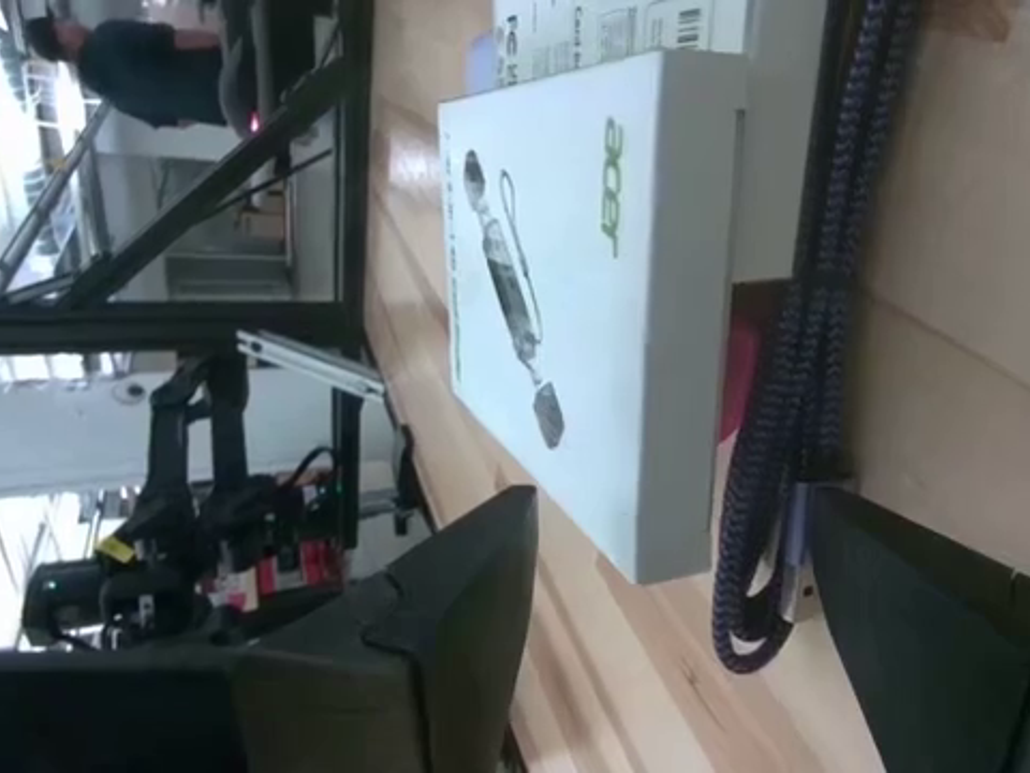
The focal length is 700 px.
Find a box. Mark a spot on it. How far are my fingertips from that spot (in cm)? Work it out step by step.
Where the fingertips would meet: at (677, 511), depth ~ 10.9 cm
Box: at (608, 301), depth ~ 11.4 cm
Ahead = object depth - fingertip depth = 11.4 - 10.9 = 0.5 cm
Right of the fingertips ~ -1.1 cm
Down from the fingertips ~ -3.3 cm
Distance = sqrt(ahead**2 + right**2 + down**2) = sqrt(0.5**2 + (-1.1)**2 + (-3.3)**2) = 3.5 cm
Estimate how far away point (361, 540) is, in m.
0.769
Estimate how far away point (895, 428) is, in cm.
12.7
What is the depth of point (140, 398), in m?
3.591
